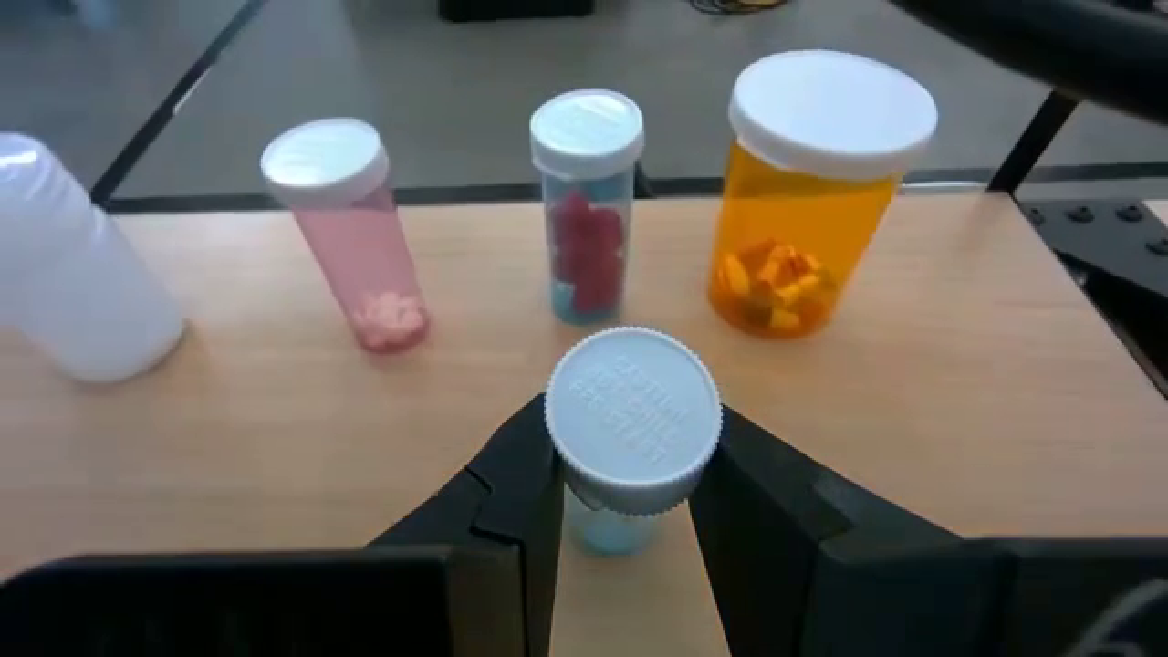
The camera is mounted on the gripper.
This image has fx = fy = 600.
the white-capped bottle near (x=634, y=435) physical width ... 2.4 cm
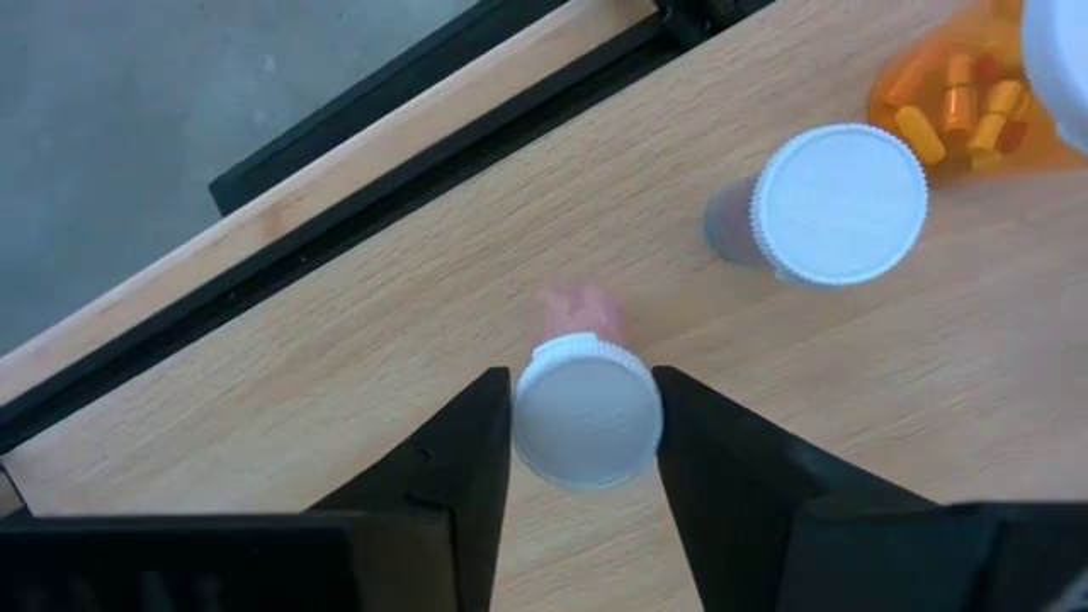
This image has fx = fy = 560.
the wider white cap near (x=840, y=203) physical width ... 2.8 cm
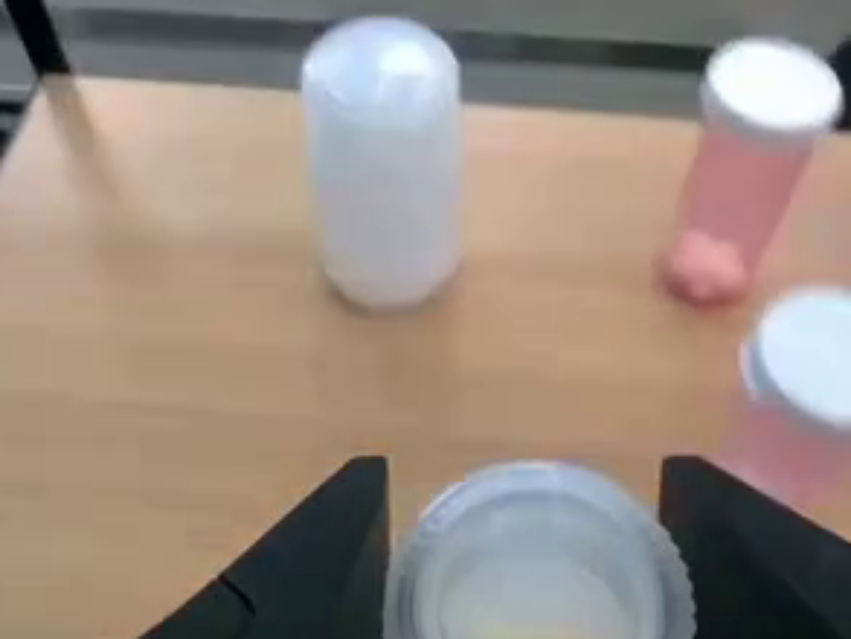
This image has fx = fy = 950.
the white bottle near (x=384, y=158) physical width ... 3.2 cm
